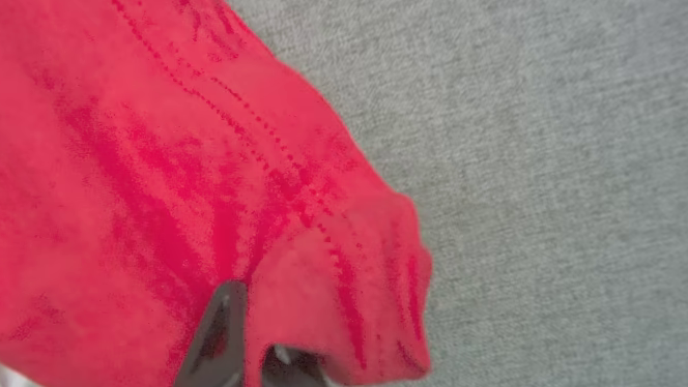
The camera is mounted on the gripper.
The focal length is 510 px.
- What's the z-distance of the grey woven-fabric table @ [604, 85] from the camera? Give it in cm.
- around 14.9cm
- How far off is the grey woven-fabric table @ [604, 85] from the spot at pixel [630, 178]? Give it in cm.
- around 2.5cm
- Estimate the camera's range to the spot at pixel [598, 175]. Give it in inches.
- around 5.8in
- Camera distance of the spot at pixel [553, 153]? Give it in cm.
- around 14.7cm
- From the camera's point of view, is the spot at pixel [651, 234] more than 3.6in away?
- yep
